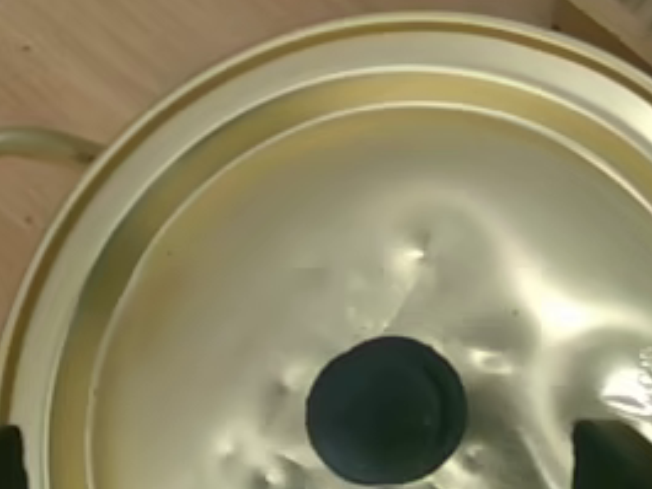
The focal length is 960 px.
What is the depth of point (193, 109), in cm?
20.7
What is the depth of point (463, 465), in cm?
18.2
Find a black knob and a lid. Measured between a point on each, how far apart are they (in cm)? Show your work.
Black knob: pixel (387, 401), depth ≈ 16.3 cm
Lid: pixel (326, 308), depth ≈ 19.4 cm
Difference across the image ≈ 1.8 cm
Depth difference = 19.4 − 16.3 = 3.1 cm
Straight-line distance = √(difference across the image² + depth difference²) = √(1.8² + 3.1²) = 3.6 cm
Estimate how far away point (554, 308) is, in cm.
18.9
